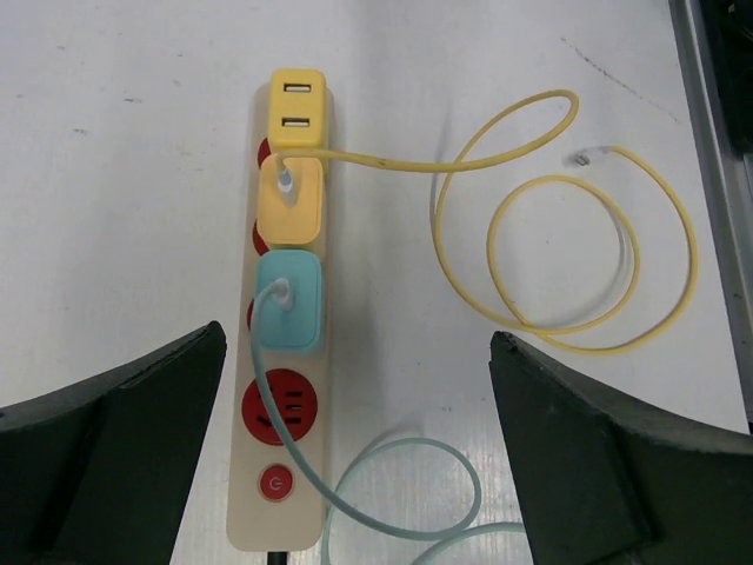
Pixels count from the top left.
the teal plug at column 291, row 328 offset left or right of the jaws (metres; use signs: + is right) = -0.028
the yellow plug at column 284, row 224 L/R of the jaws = left
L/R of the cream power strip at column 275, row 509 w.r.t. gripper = left
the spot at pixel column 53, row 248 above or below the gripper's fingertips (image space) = above
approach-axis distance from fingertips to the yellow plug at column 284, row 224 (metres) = 0.064
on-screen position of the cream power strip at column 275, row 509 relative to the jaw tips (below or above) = below
